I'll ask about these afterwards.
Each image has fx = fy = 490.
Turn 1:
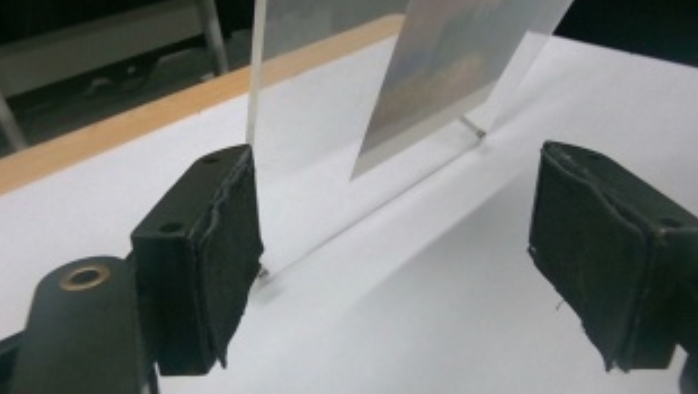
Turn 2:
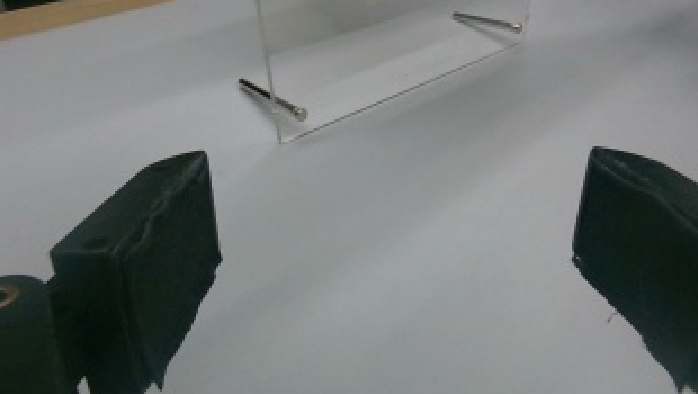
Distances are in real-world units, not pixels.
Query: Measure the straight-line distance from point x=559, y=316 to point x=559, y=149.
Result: 125 mm
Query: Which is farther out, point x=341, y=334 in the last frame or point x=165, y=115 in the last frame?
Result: Point x=165, y=115 in the last frame
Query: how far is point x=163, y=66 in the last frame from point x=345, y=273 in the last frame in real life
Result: 214 mm
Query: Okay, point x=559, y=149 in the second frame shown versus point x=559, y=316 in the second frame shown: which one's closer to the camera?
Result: Point x=559, y=316 in the second frame shown
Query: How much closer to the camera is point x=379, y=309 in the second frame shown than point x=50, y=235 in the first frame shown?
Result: 133 mm
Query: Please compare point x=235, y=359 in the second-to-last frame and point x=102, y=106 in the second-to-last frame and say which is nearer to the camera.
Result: Point x=235, y=359 in the second-to-last frame
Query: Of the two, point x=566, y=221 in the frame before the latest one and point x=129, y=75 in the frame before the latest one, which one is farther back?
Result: Point x=129, y=75 in the frame before the latest one
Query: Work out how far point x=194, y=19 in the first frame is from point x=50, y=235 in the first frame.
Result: 1724 mm
